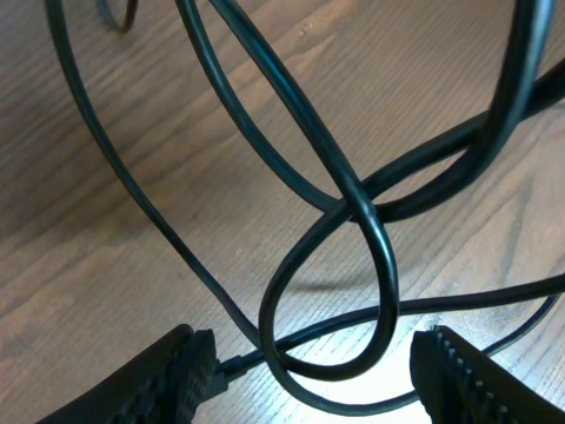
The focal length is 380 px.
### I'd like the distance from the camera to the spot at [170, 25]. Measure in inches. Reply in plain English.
The camera sees the spot at [170, 25] at a depth of 10.3 in.

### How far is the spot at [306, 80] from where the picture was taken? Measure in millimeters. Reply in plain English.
The spot at [306, 80] is at a depth of 267 mm.

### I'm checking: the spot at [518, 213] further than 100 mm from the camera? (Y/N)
Y.

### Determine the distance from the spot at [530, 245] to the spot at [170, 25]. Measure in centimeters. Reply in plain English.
The actual distance between the spot at [530, 245] and the spot at [170, 25] is close to 30.2 cm.

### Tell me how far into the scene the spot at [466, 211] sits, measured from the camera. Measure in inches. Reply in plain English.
The depth of the spot at [466, 211] is 10.6 in.

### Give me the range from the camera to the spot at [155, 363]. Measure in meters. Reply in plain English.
In this image, the depth of the spot at [155, 363] is roughly 0.078 m.

